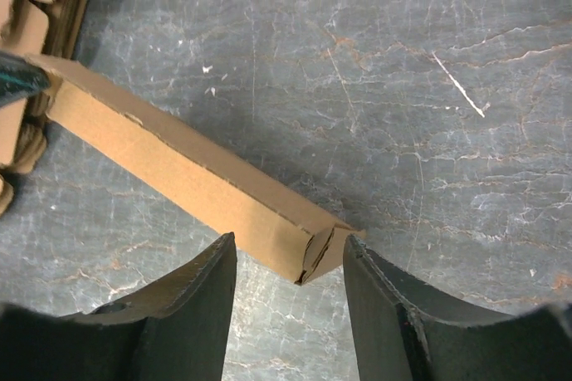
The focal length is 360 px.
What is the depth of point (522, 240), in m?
0.262
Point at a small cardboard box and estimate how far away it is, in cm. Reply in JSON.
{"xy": [290, 234], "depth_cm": 16.9}
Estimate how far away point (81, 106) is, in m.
0.214
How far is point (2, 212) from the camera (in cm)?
39.5
